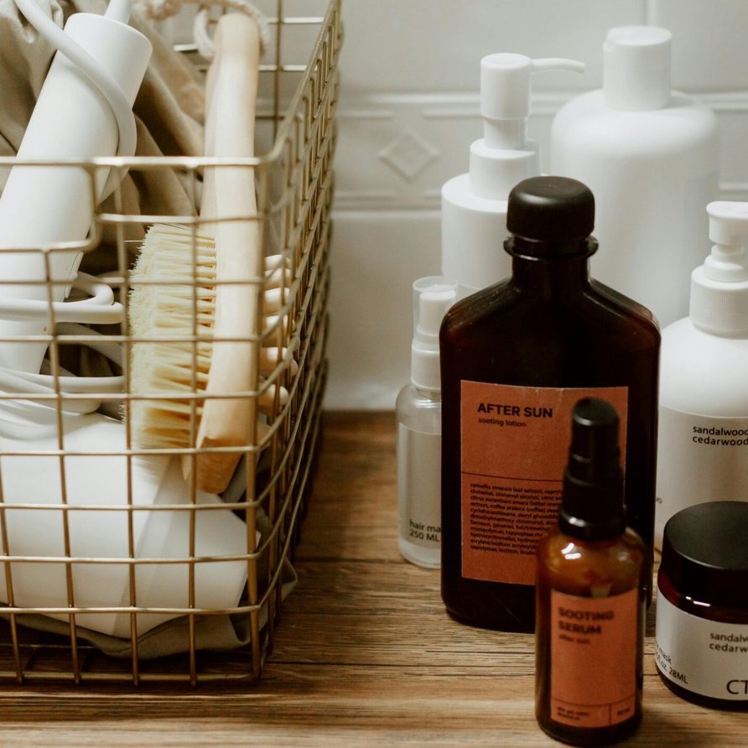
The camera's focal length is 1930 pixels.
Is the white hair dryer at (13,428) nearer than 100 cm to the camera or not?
Yep
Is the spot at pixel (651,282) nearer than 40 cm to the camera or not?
Nope
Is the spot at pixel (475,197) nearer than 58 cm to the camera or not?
Nope
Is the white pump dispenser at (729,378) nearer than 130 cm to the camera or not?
Yep
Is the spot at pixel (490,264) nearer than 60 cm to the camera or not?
Nope
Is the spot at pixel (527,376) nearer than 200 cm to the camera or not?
Yep
